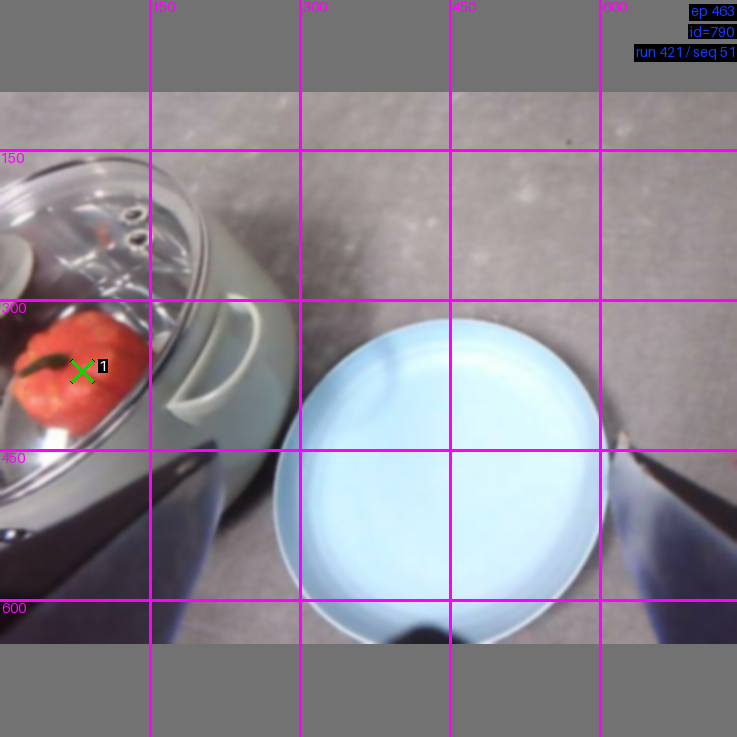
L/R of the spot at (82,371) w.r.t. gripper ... left
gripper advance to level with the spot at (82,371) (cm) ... 23.9
